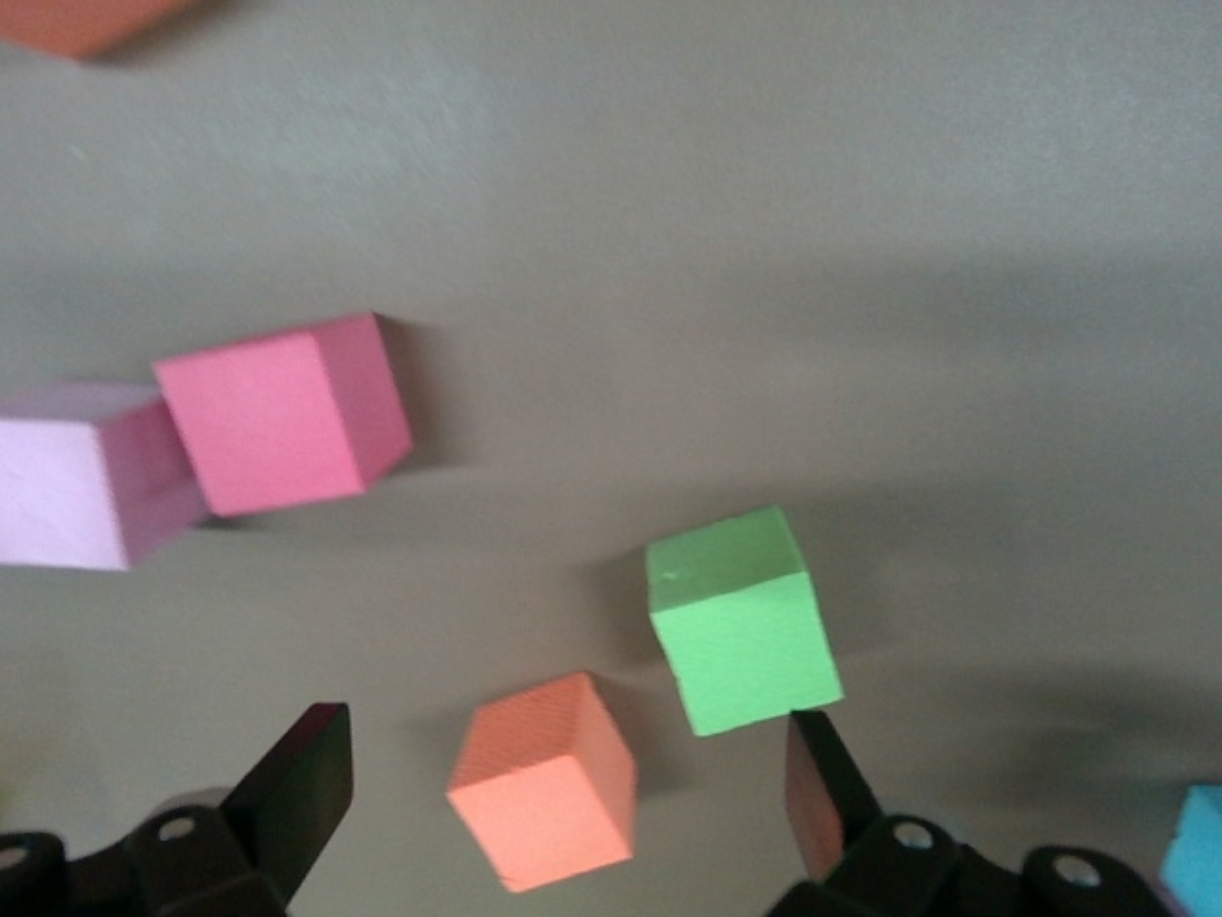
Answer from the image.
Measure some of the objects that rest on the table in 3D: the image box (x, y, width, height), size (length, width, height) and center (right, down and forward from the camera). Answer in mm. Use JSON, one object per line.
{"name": "pink cube", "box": [155, 313, 257, 203], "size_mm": [63, 61, 59], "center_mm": [-120, -21, 290]}
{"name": "orange cube", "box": [447, 672, 189, 220], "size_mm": [65, 64, 59], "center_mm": [-27, 145, 342]}

